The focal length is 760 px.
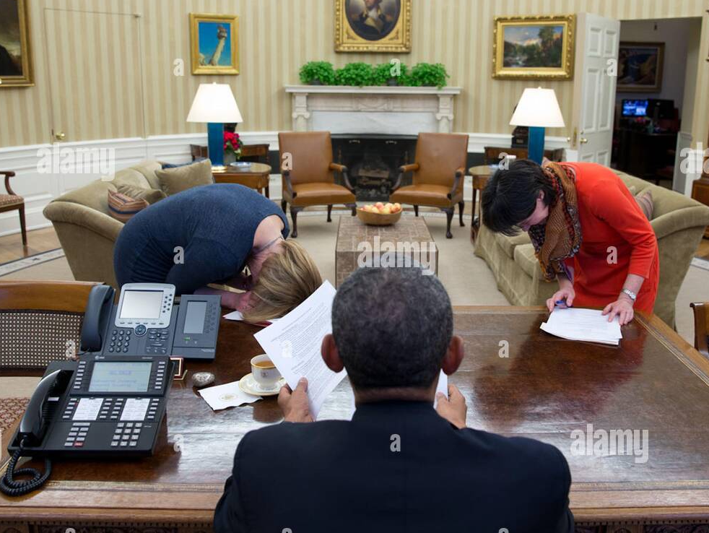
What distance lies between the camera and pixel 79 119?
934cm

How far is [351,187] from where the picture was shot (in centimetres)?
1070

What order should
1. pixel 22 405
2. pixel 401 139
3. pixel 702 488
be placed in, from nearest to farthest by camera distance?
pixel 702 488 → pixel 22 405 → pixel 401 139

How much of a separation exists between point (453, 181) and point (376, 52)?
7.87 feet

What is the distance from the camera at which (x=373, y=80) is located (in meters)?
10.2

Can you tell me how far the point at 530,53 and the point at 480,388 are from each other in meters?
8.49

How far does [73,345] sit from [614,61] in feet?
26.9

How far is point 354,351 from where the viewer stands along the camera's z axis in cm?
137

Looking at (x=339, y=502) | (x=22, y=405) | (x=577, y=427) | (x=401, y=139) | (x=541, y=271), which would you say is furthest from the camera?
(x=401, y=139)

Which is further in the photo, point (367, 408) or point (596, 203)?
point (596, 203)

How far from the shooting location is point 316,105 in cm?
1042

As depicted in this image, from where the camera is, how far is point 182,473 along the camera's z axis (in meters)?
1.81

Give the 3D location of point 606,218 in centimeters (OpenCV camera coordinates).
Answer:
(103, -20, 308)

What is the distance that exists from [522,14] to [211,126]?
449cm

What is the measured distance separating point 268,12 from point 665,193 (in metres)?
6.55

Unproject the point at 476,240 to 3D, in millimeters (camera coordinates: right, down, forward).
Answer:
(1270, -273, 7880)

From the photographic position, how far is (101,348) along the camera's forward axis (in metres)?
2.23

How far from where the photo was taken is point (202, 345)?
250 centimetres

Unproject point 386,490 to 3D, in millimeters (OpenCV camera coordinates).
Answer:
(53, 373, 1260)

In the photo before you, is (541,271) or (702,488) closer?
(702,488)

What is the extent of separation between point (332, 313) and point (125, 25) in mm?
9148

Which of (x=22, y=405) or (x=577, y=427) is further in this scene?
(x=22, y=405)

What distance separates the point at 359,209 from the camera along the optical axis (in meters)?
7.06
